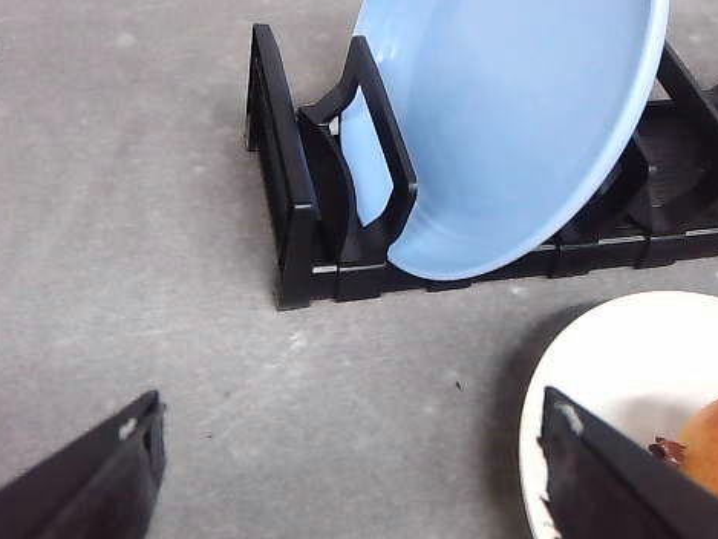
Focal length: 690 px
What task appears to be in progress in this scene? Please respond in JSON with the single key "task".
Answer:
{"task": "handling dishes around a dish rack"}
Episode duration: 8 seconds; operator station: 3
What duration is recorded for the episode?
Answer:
The recorded episode duration is 8 seconds.
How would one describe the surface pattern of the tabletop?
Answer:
Mottled, with faint smudges
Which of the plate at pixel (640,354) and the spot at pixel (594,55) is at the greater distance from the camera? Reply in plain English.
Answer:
Measured from the camera, the farther of the plate at pixel (640,354) and the spot at pixel (594,55) is the plate at pixel (640,354).
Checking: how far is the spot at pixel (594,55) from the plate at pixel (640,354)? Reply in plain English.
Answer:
The straight-line distance between the spot at pixel (594,55) and the plate at pixel (640,354) is 6.2 in.
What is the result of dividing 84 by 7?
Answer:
Twelve
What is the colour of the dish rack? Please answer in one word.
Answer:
Black
